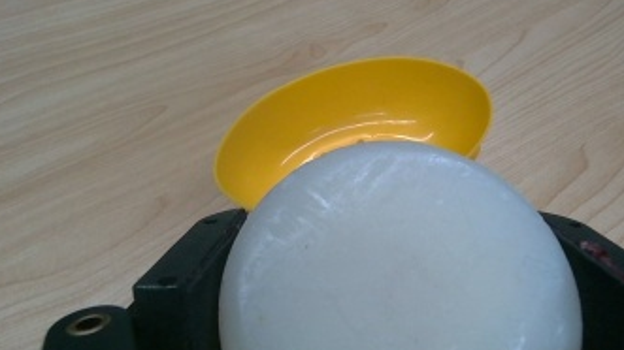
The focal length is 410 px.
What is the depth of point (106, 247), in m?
0.201
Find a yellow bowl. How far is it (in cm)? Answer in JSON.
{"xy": [387, 98], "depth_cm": 20.5}
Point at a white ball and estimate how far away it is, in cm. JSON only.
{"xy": [402, 311], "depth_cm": 6.8}
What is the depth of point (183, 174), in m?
0.224
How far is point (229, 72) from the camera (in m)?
0.263
